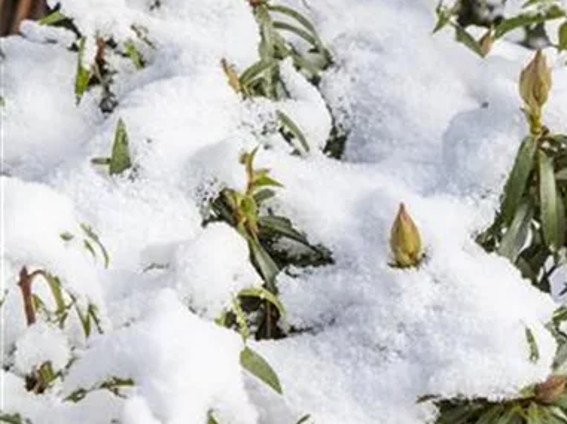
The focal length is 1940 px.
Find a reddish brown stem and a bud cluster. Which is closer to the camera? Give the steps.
Reddish brown stem: pixel (27, 295), depth ≈ 113.7 cm
Bud cluster: pixel (535, 90), depth ≈ 130.9 cm
Depths: 113.7 < 130.9
Answer: reddish brown stem
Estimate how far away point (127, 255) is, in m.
1.274
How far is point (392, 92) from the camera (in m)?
1.452
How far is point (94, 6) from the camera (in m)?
1.355
